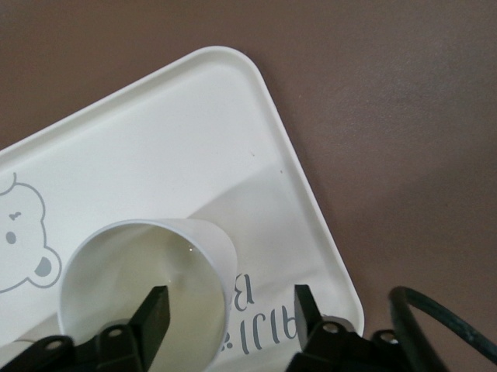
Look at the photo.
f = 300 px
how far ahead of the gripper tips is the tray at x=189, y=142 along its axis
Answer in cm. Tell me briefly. Something like 6 centimetres.
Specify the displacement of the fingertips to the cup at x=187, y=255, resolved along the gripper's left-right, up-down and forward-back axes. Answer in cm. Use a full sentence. The fingertips need to go 3 centimetres to the left, 1 centimetre up and 4 centimetres forward.
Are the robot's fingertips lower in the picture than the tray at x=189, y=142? Yes.
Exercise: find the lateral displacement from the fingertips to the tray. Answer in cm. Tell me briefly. From here, 3 centimetres to the left.
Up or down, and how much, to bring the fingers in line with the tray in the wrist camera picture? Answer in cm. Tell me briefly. A correction of 8 centimetres up.
